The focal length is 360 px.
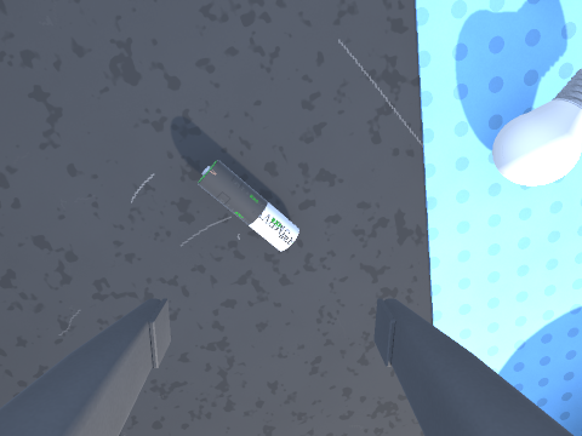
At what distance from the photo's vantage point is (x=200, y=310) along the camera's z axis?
0.618ft

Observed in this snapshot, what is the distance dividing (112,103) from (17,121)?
0.040 metres

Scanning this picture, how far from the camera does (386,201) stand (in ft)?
0.595

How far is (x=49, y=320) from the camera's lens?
0.180 metres

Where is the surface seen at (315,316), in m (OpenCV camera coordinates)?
(0.013, 0.054, 0.198)

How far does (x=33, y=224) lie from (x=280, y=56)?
0.444 feet

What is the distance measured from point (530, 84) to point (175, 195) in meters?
0.173

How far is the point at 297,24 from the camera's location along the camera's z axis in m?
0.151

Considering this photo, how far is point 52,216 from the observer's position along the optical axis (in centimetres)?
16.4

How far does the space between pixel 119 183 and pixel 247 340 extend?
0.105 metres

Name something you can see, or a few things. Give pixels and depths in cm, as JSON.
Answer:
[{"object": "bulb", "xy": [552, 131], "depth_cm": 14.8}, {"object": "battery", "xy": [249, 205], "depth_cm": 15.9}]

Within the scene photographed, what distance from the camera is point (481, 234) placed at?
0.633ft

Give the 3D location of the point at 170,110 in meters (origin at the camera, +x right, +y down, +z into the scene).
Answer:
(-0.053, -0.046, 0.156)

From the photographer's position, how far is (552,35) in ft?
0.540

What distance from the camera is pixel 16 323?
17.8 cm
